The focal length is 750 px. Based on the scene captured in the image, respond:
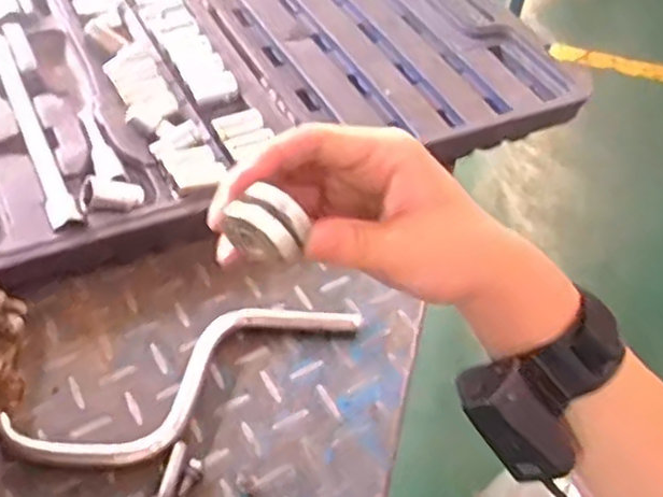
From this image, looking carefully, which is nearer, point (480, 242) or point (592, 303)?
point (480, 242)

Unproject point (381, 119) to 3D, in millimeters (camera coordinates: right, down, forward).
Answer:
(44, -114, 666)

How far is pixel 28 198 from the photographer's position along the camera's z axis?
0.531m

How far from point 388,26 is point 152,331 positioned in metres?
0.421

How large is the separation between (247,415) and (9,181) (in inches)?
9.82

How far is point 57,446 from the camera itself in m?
0.438

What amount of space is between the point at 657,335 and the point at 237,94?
124.0cm

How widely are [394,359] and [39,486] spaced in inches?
9.20

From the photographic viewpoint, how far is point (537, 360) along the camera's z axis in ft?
1.267

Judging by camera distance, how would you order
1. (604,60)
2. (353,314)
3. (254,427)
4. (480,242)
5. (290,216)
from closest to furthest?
(290,216) < (480,242) < (254,427) < (353,314) < (604,60)

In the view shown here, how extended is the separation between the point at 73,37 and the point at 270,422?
435mm

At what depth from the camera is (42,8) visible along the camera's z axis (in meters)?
0.722

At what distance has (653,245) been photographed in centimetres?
174.4

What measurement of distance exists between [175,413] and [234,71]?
0.326 m

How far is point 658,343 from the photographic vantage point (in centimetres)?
156.4

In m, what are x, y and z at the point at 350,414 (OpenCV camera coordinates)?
(0.012, 0.105, 0.477)

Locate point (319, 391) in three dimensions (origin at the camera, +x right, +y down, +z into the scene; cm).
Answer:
(-0.8, 9.2, 48.6)

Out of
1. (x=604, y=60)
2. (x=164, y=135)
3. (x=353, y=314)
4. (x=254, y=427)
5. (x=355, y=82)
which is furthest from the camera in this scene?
(x=604, y=60)

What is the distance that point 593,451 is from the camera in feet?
1.302

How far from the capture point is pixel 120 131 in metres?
0.595

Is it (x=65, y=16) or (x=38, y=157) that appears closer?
(x=38, y=157)

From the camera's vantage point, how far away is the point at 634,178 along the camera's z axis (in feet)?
6.197

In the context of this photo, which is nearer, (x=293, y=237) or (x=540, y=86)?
(x=293, y=237)
